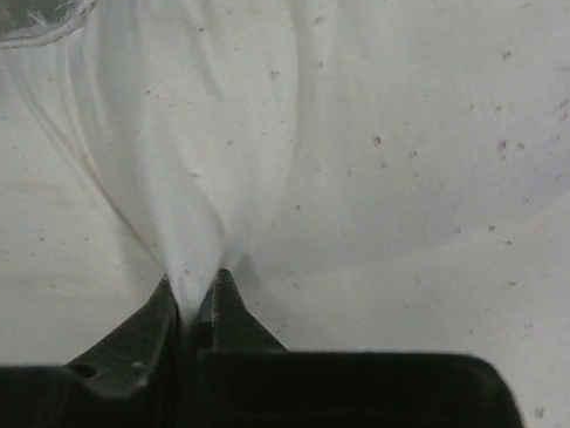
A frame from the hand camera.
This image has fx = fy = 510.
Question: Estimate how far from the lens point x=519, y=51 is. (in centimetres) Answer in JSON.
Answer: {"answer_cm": 12.7}

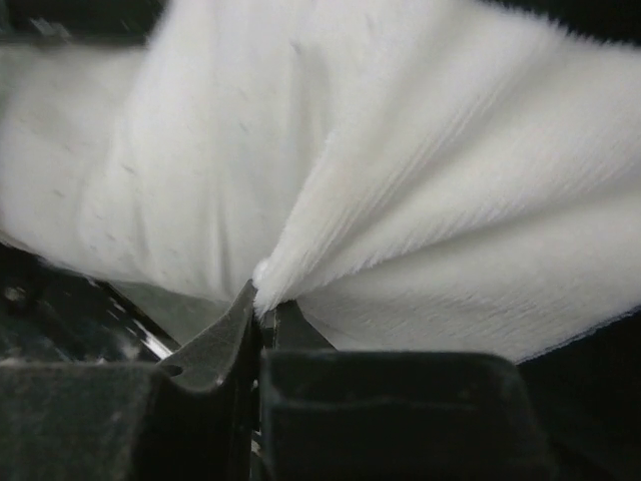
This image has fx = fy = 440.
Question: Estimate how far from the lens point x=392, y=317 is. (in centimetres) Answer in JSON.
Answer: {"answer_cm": 13.7}

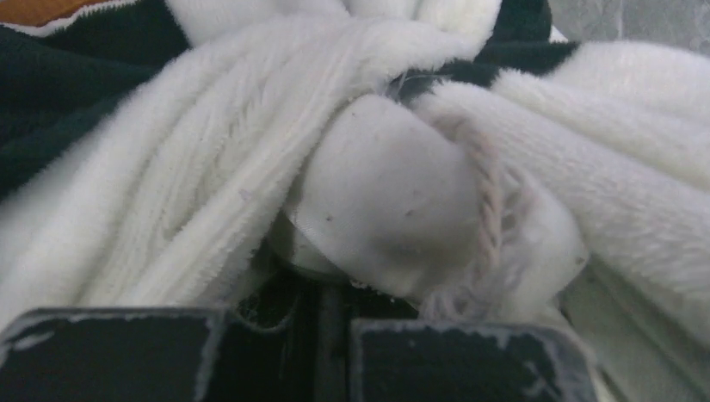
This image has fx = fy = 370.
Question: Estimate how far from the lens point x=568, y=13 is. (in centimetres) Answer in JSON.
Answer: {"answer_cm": 26.4}

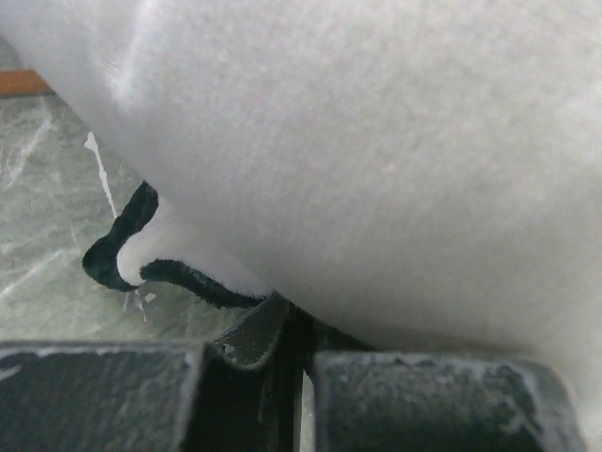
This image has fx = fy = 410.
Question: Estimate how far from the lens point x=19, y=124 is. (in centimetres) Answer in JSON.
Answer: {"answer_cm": 38.0}

